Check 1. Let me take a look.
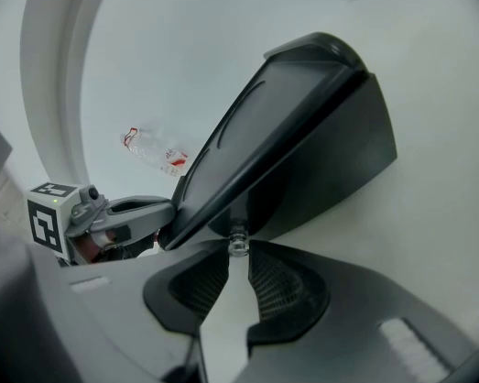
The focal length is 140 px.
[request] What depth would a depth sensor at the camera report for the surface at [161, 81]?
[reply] 275 millimeters
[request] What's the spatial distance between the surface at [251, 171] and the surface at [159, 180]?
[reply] 617 millimeters
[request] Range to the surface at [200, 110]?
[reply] 353 millimeters
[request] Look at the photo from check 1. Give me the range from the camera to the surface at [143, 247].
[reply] 183 millimeters
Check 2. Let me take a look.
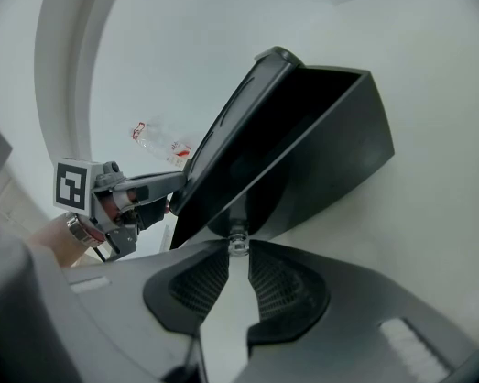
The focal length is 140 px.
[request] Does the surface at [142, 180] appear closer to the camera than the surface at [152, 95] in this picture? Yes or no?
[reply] yes
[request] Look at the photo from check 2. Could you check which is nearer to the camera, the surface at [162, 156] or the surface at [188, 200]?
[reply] the surface at [188, 200]
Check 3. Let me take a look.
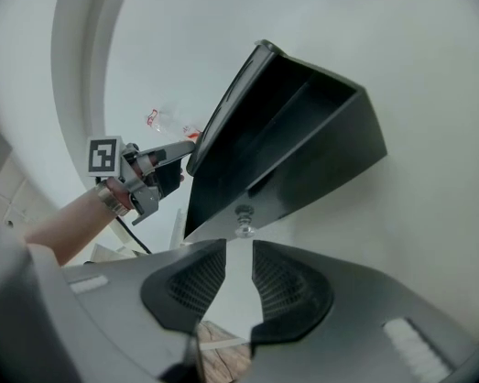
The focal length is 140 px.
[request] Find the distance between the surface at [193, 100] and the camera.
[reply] 441 millimeters
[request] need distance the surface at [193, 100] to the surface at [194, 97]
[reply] 12 millimeters
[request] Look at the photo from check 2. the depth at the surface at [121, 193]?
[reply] 147 millimeters
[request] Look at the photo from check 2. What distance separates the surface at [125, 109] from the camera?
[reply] 364 millimeters
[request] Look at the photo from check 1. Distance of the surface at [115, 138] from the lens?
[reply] 392 millimeters
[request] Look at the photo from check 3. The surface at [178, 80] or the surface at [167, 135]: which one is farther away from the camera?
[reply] the surface at [167, 135]
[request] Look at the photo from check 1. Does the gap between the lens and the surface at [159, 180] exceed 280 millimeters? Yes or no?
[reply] yes
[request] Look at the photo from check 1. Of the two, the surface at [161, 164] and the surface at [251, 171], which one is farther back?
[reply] the surface at [161, 164]
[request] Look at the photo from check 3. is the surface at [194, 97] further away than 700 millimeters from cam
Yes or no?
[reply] no
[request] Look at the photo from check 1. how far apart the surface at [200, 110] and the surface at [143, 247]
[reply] 367 millimeters
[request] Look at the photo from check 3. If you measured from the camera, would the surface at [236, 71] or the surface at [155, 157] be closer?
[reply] the surface at [155, 157]
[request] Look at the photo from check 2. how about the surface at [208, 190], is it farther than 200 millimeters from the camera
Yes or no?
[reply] no
